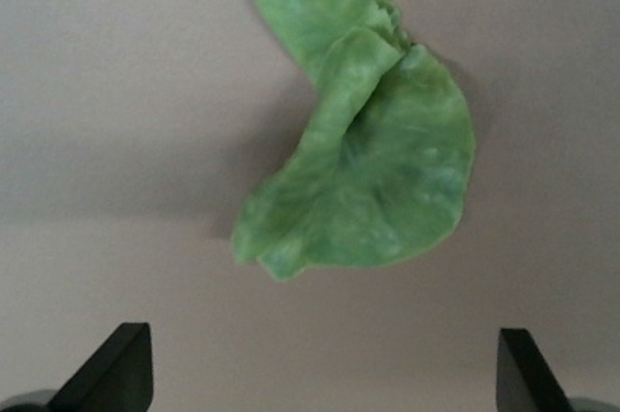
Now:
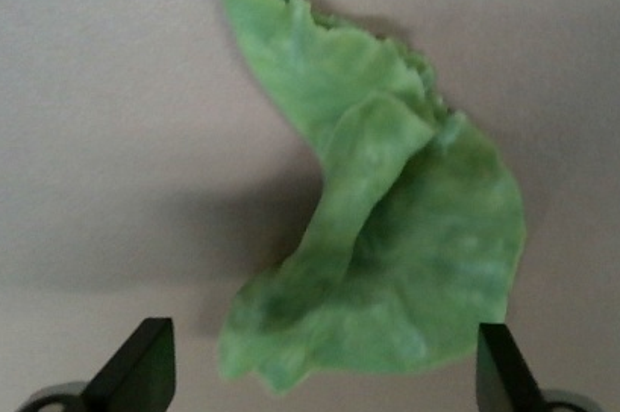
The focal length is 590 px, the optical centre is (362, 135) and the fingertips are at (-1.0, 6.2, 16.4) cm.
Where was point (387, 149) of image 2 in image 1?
[364, 68]
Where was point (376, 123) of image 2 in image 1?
[356, 48]
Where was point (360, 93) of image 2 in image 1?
[343, 28]
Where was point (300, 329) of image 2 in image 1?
[298, 225]
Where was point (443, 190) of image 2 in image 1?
[408, 103]
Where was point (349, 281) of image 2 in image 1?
[336, 183]
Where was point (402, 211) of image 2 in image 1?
[376, 122]
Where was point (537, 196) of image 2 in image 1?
[484, 114]
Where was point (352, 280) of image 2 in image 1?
[338, 182]
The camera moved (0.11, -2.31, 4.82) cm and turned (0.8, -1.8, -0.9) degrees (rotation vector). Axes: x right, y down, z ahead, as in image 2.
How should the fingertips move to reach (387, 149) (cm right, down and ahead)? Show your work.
Same point in image 1: (364, 68)
Lens distortion: small
Without the rotation = (364, 68) rotated by (-0.8, 1.8, 0.9) degrees = (384, 76)
Shift in y = 76 − 149 = -73 px
Pixels from centre = 76 − 135 = -59 px
Depth = (focal length × move down − pixels from centre × move ahead) ÷ shift = (590 × (-2.31) − (-59) × 4.82) ÷ (-73) = (-1362.9 − (-284.38)) ÷ (-73) = -1078.52 ÷ (-73) = 14.8 cm
Right of the camera = (x − centre x) × depth ÷ focal length = (387 − 362) × 14.8 ÷ 590 = 0.6 cm
Down from the camera = (y − centre y) × depth ÷ focal length = (149 − 135) × 14.8 ÷ 590 = 0.4 cm
From the fingertips = (right, down, depth) − fingertips = (0.6, 0.4, 14.8) − (-1.0, 6.2, 16.4) = (1.6, -5.8, -1.6) cm
Would the fingertips close on that exact spot? no
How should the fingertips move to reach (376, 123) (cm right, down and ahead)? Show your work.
Same point in image 1: (356, 48)
Lens distortion: small
Without the rotation = (356, 48) rotated by (-0.8, 1.8, 0.9) degrees = (376, 56)
Shift in y = 56 − 123 = -67 px
Pixels from centre = 56 − 135 = -79 px
Depth = (focal length × move down − pixels from centre × move ahead) ÷ shift = (590 × (-2.31) − (-79) × 4.82) ÷ (-67) = (-1362.9 − (-380.78)) ÷ (-67) = -982.12 ÷ (-67) = 14.7 cm
Right of the camera = (x − centre x) × depth ÷ focal length = (376 − 362) × 14.7 ÷ 590 = 0.3 cm
Down from the camera = (y − centre y) × depth ÷ focal length = (123 − 135) × 14.7 ÷ 590 = -0.3 cm
From the fingertips = (right, down, depth) − fingertips = (0.3, -0.3, 14.7) − (-1.0, 6.2, 16.4) = (1.3, -6.5, -1.7) cm
Would the fingertips close on that exact spot? no
